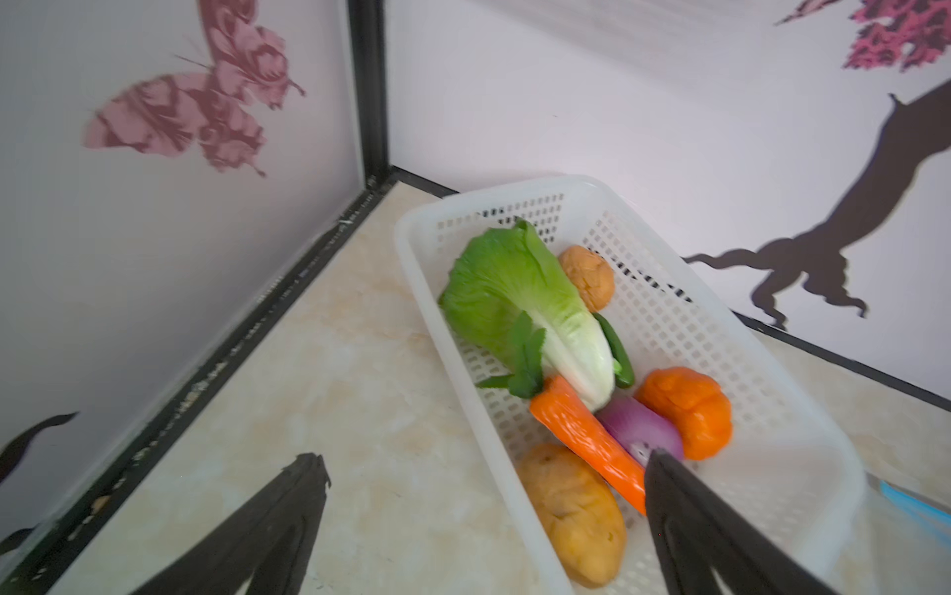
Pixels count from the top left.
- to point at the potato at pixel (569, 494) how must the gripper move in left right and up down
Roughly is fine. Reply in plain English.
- The gripper is lined up with the potato at pixel (569, 494) once it moves 6 cm to the right and 14 cm down.
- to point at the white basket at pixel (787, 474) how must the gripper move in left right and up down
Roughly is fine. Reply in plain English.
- The gripper is lined up with the white basket once it moves 25 cm to the right and 16 cm down.
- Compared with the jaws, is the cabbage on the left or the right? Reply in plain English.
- From the hand's current position, the cabbage is to the right.
